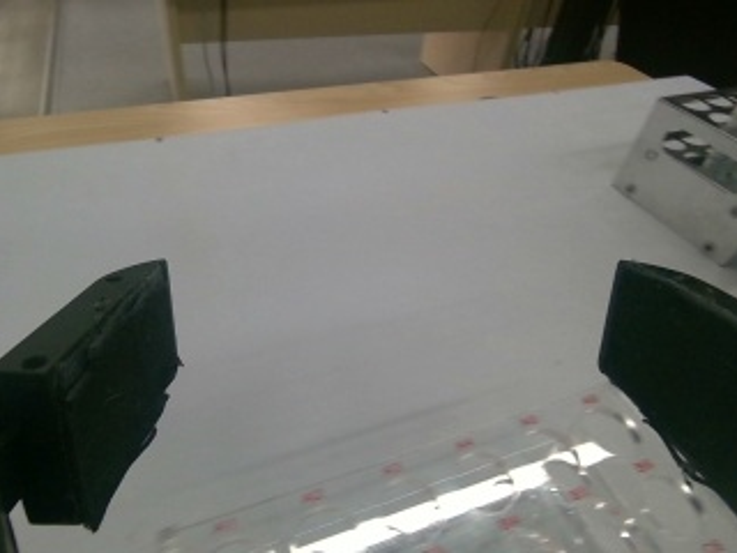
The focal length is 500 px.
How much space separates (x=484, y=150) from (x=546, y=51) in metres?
1.279

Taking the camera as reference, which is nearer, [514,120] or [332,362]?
[332,362]

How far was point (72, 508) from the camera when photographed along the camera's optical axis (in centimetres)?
6.3

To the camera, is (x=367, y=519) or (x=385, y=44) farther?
(x=385, y=44)

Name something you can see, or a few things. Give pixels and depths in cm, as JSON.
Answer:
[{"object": "rack", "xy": [722, 183], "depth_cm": 33.5}, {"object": "plate", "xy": [494, 485], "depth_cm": 21.4}]

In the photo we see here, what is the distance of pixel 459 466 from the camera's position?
0.219 metres

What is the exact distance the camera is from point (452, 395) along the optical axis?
0.245 metres

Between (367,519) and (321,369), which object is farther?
(321,369)

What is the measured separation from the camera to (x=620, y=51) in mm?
1420

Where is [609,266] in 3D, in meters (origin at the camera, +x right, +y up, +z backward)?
(0.155, 0.007, -0.333)

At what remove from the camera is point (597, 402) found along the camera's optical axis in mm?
254

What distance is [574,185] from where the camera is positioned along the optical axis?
0.401 meters

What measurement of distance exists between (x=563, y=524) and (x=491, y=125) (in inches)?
13.71

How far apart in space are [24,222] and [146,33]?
2455 millimetres

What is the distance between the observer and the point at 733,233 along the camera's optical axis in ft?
1.097

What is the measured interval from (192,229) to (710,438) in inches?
11.22

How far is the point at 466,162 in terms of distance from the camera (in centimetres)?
40.5

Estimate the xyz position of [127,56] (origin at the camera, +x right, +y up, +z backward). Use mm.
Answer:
(-1044, 956, -2082)
